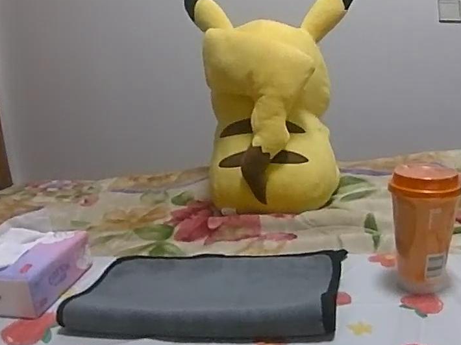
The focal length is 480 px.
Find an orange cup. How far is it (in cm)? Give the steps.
Location: (423, 227)
Opposite edges: (425, 165), (425, 294)
Size in the image = 294 − 165 = 129 px
Actual size ≈ 14.3 cm
Depth = focal length × actual size / size in the image = 480 × 14.3 / 129 = 53.2 cm
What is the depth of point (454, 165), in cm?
101.6
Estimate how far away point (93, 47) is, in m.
1.722
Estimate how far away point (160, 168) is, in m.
1.895
